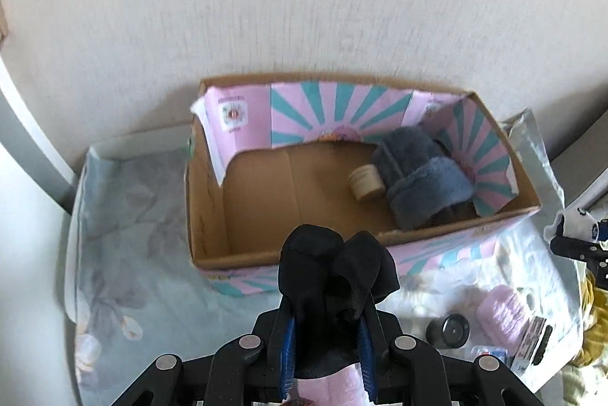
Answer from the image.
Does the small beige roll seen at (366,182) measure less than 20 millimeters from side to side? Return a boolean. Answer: False
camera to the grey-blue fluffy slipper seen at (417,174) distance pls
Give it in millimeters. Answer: 262 millimeters.
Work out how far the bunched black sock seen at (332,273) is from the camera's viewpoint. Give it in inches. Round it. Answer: 4 inches.
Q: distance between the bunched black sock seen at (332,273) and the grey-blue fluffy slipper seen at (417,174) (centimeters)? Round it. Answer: 20 centimeters.
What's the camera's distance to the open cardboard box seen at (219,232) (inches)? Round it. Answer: 9 inches.
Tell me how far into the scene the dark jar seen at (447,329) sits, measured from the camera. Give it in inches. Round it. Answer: 10 inches.
